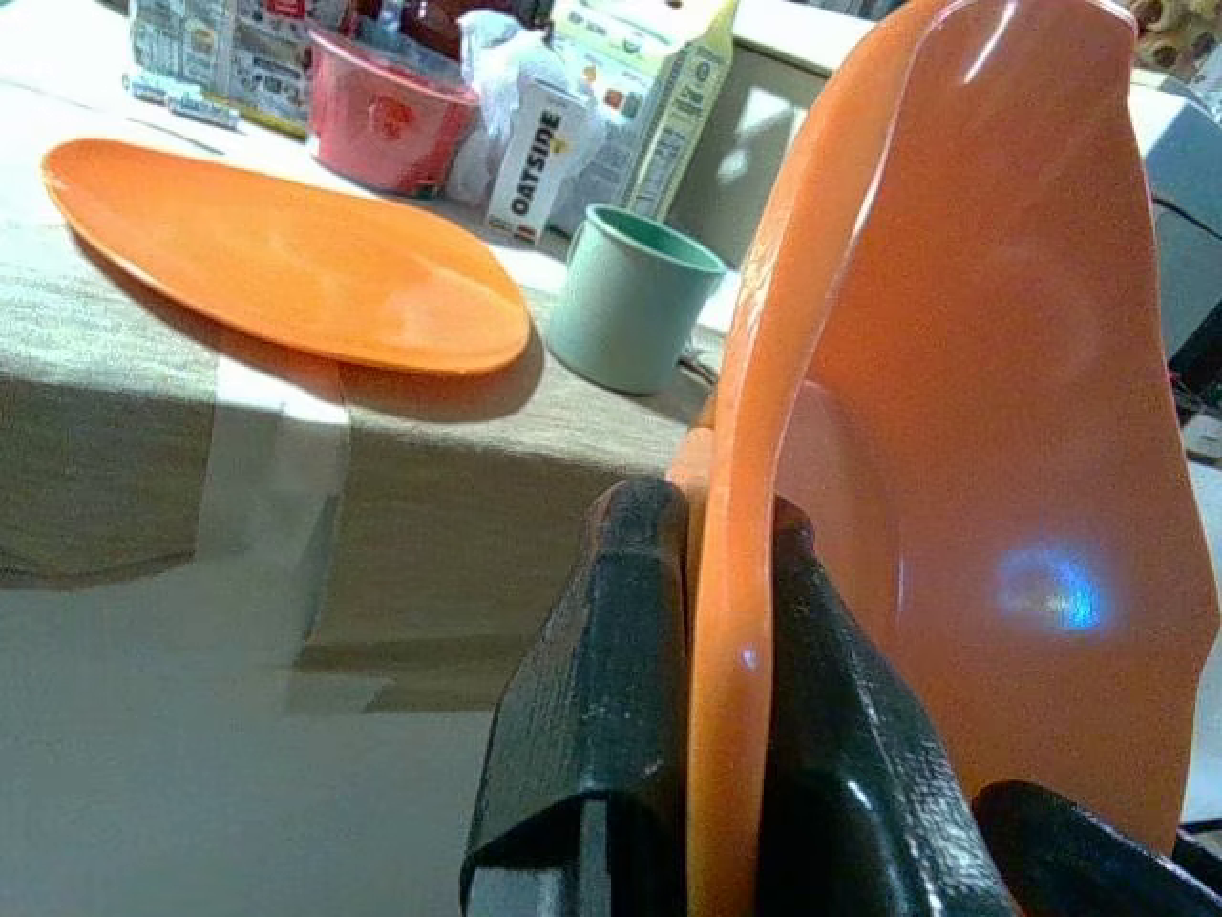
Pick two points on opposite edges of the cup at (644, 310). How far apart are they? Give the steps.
True size ≈ 7.7 cm
Edge pixels: (568, 272), (691, 334)
Size in the image = √((691 − 568)² + (334 − 272)²) = 138 px
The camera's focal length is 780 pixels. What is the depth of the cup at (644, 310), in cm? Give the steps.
Depth = focal length × true size ÷ size in the image = 780 × 7.7 ÷ 138 = 43.5 cm
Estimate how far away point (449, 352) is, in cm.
36.6
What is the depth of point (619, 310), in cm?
42.0
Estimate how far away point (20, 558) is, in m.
0.29
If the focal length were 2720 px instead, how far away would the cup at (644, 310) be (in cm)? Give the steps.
Depth = focal length × true size ÷ size in the image = 2720 × 7.7 ÷ 138 = 151.8 cm
